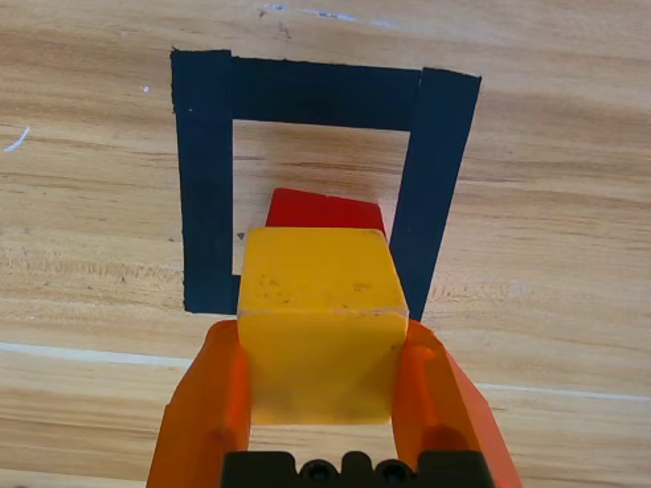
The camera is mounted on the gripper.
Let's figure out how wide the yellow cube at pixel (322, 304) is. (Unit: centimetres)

Something like 4 centimetres.

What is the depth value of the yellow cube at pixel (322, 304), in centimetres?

13 centimetres or so.

